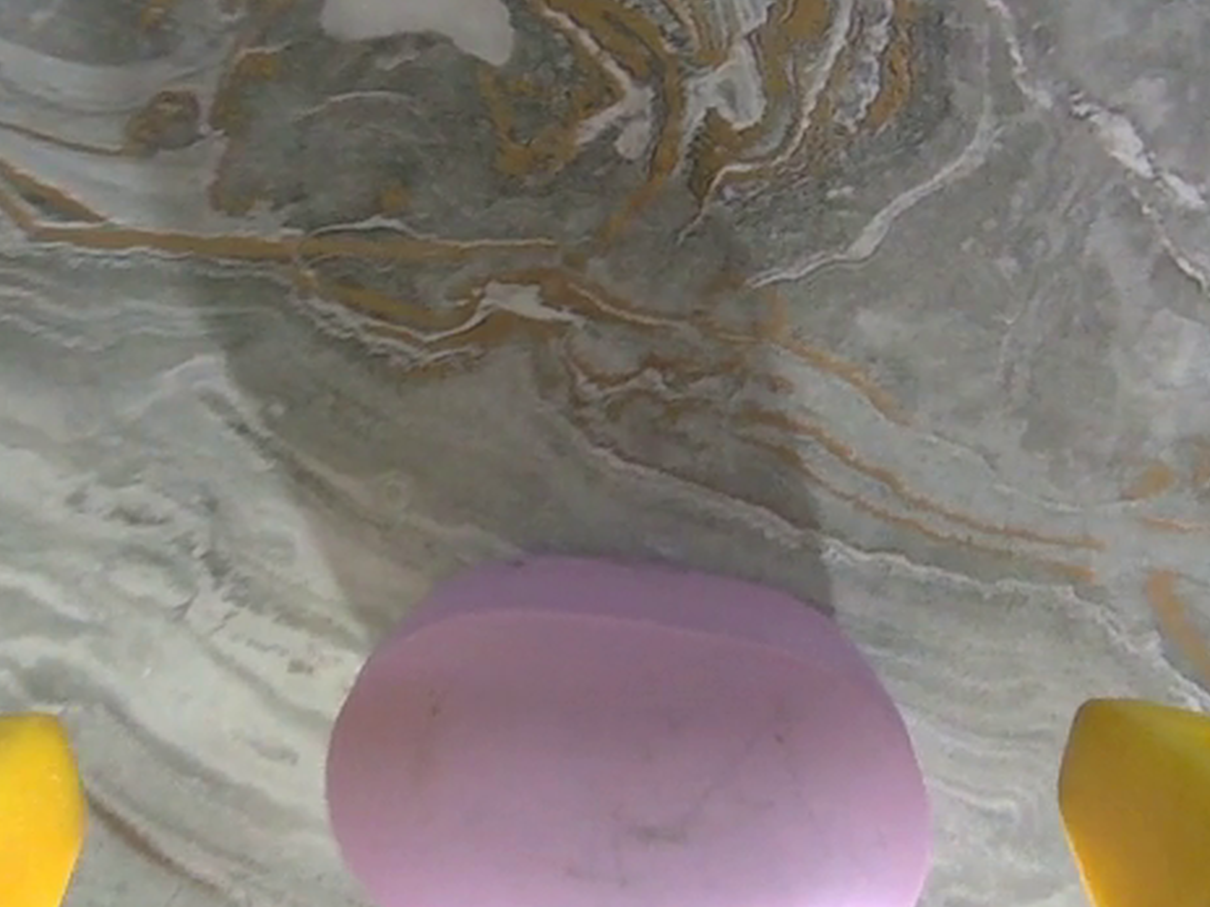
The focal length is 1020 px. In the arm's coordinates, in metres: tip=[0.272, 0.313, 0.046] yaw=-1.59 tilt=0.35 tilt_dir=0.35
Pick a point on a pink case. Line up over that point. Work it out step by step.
Pink case: at (629, 770)
Spot straight below the gripper: (577, 741)
Offset right in the image: about 0.005 m
Offset up in the image: about -0.003 m
Image right, in the arm's axes = (cos(yaw), sin(yaw)) = (cos(-1.59), sin(-1.59)) = (-0.019, -1.000)
Image up, in the arm's axes = (-sin(yaw), cos(yaw)) = (1.000, -0.019)
Move = offset right * image right + offset up * image up = 0.005 * (-0.019, -1.000) + (-0.003) * (1.000, -0.019) = (-0.003, -0.005) m
New position = tip + move = (0.272, 0.313) + (-0.003, -0.005) = (0.269, 0.308) m
Length of the move = sqrt((-0.003)^2 + (-0.005)^2) = 0.006 m
Lined up before the move (within 0.02 m)? 0.006 < 0.02, so yes
